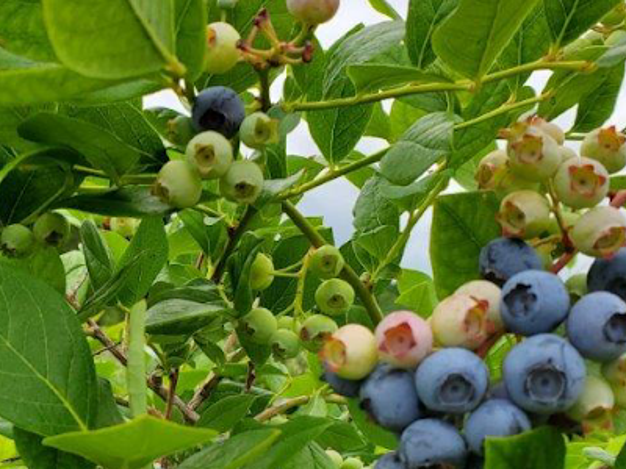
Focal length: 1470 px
The width of the blueberry located at 543,374 is 0.6 inches.
